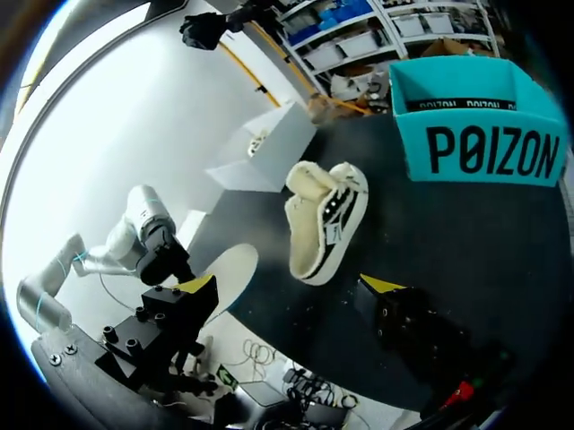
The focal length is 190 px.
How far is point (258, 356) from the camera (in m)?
1.031
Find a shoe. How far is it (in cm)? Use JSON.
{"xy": [326, 210], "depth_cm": 29.4}
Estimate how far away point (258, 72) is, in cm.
167.6
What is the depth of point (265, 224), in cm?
52.2
